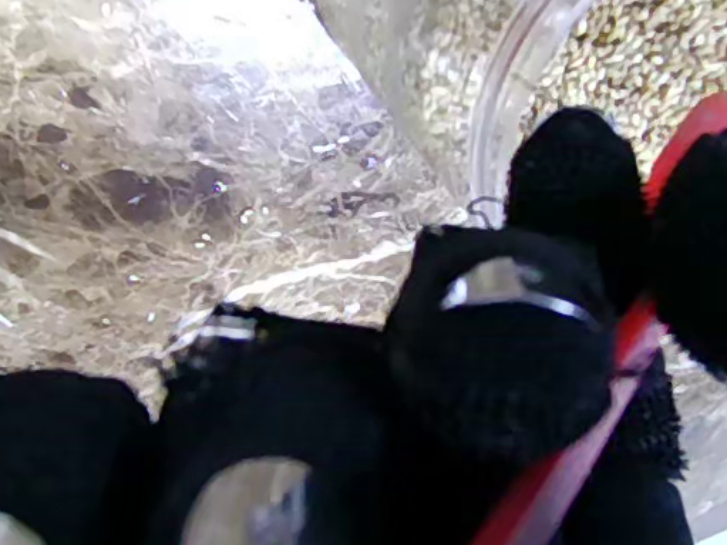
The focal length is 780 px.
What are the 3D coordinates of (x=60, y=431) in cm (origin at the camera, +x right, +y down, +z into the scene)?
(-2.5, 1.4, 6.9)

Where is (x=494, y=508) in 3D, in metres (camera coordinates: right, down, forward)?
(0.012, 0.022, 0.070)

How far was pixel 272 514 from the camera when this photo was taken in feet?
0.204

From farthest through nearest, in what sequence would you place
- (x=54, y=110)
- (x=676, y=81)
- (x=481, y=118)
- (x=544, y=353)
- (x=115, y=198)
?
(x=115, y=198) > (x=54, y=110) > (x=676, y=81) > (x=481, y=118) > (x=544, y=353)

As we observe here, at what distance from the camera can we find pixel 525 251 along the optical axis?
2.75 inches

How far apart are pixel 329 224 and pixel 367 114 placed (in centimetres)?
3.7

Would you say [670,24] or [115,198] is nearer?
[670,24]

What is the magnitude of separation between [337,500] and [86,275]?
170mm

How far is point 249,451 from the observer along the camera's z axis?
0.065m

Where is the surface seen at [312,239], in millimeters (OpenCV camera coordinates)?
(-15, -10, 237)

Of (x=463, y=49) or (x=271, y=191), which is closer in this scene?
(x=463, y=49)

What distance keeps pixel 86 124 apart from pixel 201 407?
0.450 feet

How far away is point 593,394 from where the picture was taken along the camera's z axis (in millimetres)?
67

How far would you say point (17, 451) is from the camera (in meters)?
0.066

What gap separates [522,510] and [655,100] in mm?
108

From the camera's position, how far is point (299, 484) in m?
0.063

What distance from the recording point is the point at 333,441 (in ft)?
0.216

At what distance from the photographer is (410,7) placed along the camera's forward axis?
137 millimetres

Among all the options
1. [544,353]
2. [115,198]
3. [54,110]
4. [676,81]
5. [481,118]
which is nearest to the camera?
[544,353]

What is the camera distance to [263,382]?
0.227 ft

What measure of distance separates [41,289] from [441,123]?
0.128 m

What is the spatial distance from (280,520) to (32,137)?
0.493ft

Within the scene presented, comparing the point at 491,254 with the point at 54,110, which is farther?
the point at 54,110
